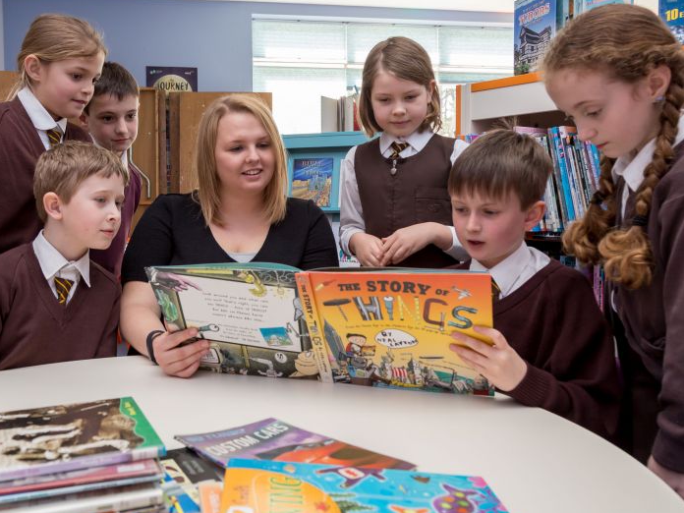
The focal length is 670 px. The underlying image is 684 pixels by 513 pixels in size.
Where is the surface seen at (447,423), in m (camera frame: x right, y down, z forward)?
(0.15, 0.23, 0.94)

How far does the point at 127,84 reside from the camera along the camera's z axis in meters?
2.18

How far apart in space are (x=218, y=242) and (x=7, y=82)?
169 inches

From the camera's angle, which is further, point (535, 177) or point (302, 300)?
point (535, 177)

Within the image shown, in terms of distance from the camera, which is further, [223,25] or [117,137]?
[223,25]

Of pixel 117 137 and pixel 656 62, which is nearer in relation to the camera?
pixel 656 62

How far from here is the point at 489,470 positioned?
2.56 feet

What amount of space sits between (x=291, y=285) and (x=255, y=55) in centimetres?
672

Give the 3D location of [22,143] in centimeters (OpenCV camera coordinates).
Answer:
(-80, -28, 163)

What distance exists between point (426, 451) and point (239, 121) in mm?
1002

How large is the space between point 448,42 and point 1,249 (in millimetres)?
6988

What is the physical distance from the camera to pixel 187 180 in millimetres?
5271

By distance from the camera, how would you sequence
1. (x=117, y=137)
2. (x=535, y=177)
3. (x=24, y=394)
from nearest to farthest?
(x=24, y=394) → (x=535, y=177) → (x=117, y=137)

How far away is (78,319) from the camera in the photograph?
1422 mm

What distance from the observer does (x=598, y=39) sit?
112 cm

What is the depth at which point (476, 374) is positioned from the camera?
104 cm

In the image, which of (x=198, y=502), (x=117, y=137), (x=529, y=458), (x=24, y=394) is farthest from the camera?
(x=117, y=137)

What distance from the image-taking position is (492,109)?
214 cm

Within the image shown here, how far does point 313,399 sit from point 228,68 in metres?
6.55

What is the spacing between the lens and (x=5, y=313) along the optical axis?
1.37m

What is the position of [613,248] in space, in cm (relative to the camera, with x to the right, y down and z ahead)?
(44, -1, 110)

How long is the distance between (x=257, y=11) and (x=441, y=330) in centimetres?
685

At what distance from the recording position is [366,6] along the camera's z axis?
24.7 feet
